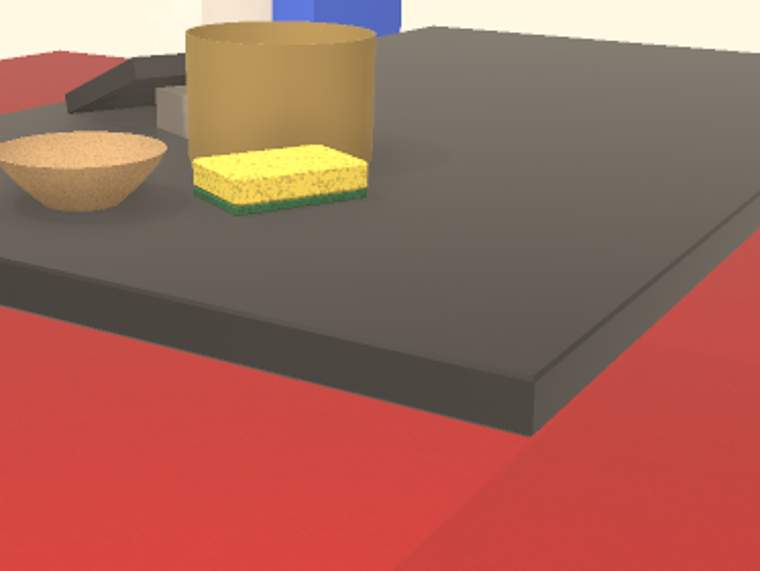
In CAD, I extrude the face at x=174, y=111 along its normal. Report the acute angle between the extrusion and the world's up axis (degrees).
90
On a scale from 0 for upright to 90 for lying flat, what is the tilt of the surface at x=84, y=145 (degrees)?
35
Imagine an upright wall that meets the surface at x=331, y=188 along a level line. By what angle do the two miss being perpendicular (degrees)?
89
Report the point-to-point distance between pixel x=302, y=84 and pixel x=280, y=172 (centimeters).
10
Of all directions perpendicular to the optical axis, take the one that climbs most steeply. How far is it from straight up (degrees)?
18
